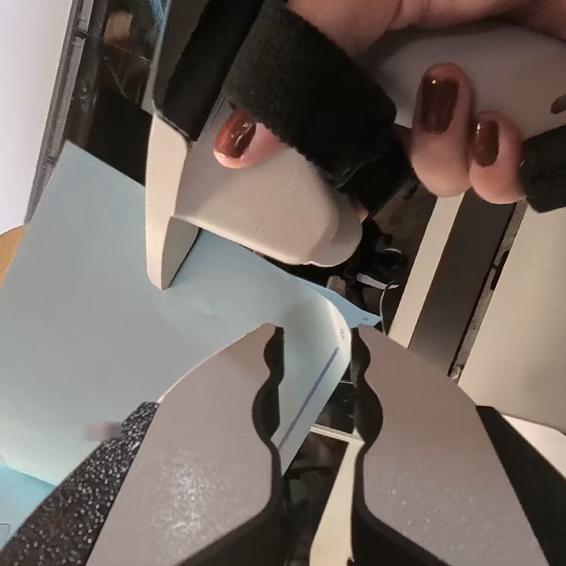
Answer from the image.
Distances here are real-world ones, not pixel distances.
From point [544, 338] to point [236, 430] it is 26.7 cm.
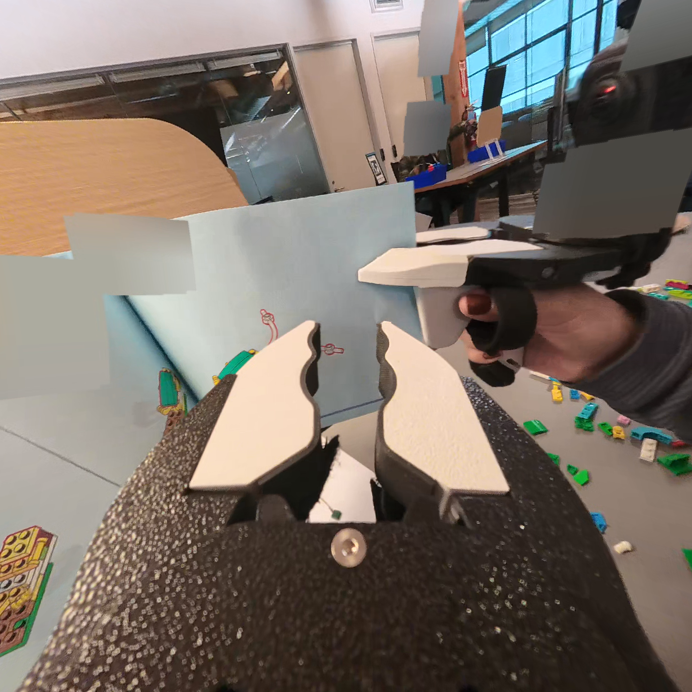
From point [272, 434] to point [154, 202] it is 24.6 cm.
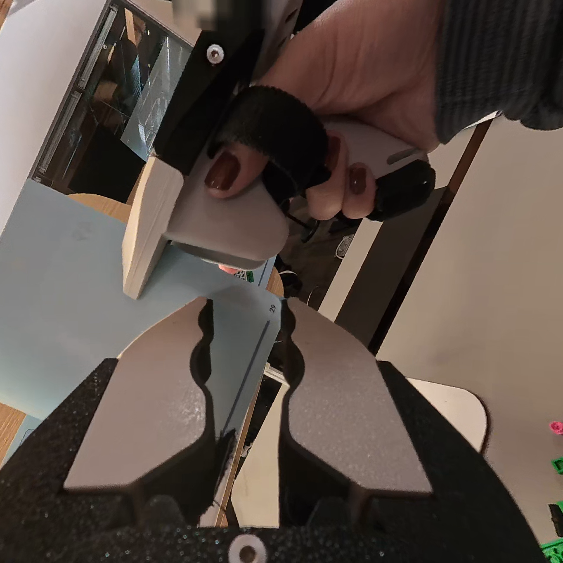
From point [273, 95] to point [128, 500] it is 12.2 cm.
